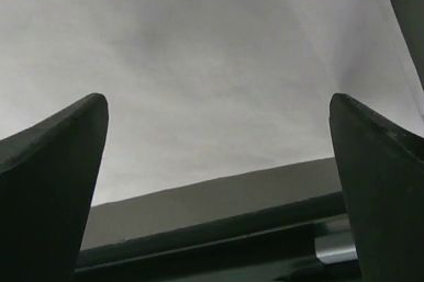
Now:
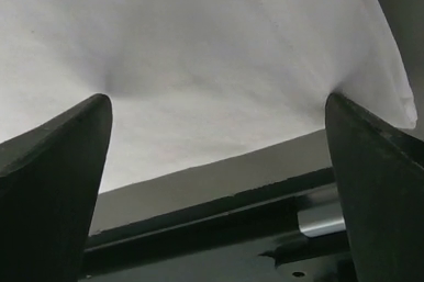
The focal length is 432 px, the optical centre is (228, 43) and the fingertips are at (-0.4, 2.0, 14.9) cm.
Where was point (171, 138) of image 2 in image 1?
[207, 145]
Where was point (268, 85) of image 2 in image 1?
[299, 101]
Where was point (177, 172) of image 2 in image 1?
[208, 181]
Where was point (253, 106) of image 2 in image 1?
[283, 120]
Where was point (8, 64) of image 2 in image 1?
[75, 65]
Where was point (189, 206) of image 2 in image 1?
[215, 220]
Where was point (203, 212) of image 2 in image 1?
[226, 232]
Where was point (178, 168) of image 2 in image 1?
[209, 177]
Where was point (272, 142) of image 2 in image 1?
[298, 159]
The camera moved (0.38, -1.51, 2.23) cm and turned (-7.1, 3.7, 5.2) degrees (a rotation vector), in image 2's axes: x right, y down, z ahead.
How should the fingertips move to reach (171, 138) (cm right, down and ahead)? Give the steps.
Match in image 1: (207, 145)
Lens distortion: small
Without the rotation = (207, 145) rotated by (7.1, -3.7, -5.2) degrees = (186, 93)
Parallax in y = 93 - 138 = -45 px
Pixels from centre = 93 - 43 = 50 px
Depth = (focal length * move down - pixels from centre * move ahead) / parallax = (432 * (-1.51) - 50 * 2.23) / (-45) = (-652.32 - 111.5) / (-45) = -763.82 / (-45) = 17.0 cm
Right of the camera = (x - centre x) * depth / focal length = (171 - 228) * 17.0 / 432 = -2.2 cm
Down from the camera = (y - centre y) * depth / focal length = (138 - 43) * 17.0 / 432 = 3.7 cm
From the fingertips = (right, down, depth) - fingertips = (-2.2, 3.7, 17.0) - (-0.4, 2.0, 14.9) = (-1.8, 1.7, 2.1) cm
Would the fingertips close on that exact spot? no
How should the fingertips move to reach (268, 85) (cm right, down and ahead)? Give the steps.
Match in image 1: (299, 101)
Lens distortion: small
Without the rotation = (299, 101) rotated by (7.1, -3.7, -5.2) degrees = (273, 42)
Parallax in y = 42 - 85 = -43 px
Pixels from centre = 42 - 43 = -1 px
Depth = (focal length * move down - pixels from centre * move ahead) / parallax = (432 * (-1.51) - (-1) * 2.23) / (-43) = (-652.32 - (-2.23)) / (-43) = -650.09 / (-43) = 15.1 cm
Right of the camera = (x - centre x) * depth / focal length = (268 - 228) * 15.1 / 432 = 1.4 cm
Down from the camera = (y - centre y) * depth / focal length = (85 - 43) * 15.1 / 432 = 1.5 cm
From the fingertips = (right, down, depth) - fingertips = (1.4, 1.5, 15.1) - (-0.4, 2.0, 14.9) = (1.8, -0.5, 0.2) cm
Would the fingertips close on that exact spot? maybe
